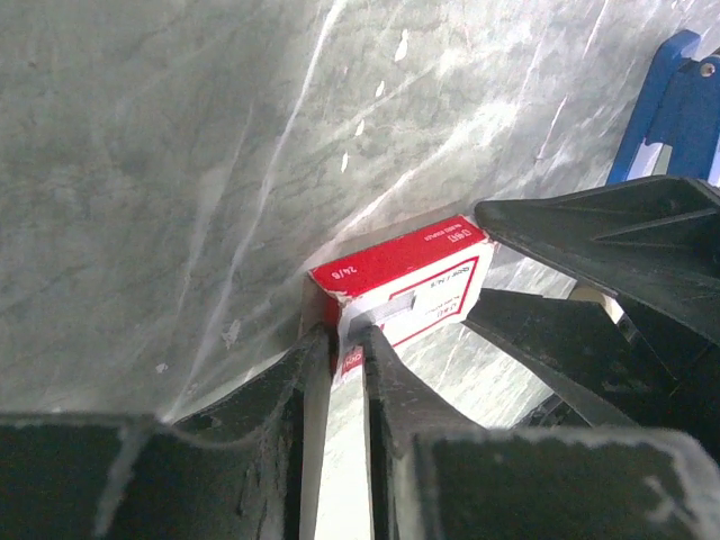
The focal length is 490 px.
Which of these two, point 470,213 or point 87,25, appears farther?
point 470,213

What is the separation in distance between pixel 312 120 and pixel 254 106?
0.052ft

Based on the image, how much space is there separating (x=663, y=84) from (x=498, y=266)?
121 millimetres

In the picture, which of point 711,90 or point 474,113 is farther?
point 711,90

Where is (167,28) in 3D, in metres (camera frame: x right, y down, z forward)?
(-0.031, -0.039, 0.079)

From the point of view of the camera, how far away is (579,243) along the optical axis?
16.4 cm

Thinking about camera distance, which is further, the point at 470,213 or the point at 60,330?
the point at 470,213

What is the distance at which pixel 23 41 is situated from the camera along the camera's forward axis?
67 millimetres

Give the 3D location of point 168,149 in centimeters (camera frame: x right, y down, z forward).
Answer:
(-3.5, -2.2, 9.0)

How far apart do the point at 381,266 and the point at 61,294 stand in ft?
0.274

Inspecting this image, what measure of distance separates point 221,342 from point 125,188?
52 mm

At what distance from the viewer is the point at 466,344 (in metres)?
0.260

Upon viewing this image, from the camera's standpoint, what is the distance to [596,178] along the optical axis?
0.863 ft

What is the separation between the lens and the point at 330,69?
0.344ft

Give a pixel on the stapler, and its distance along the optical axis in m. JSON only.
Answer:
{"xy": [677, 113], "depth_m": 0.238}

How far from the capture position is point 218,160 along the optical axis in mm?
98

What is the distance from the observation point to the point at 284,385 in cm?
9.1

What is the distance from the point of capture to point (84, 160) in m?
0.081
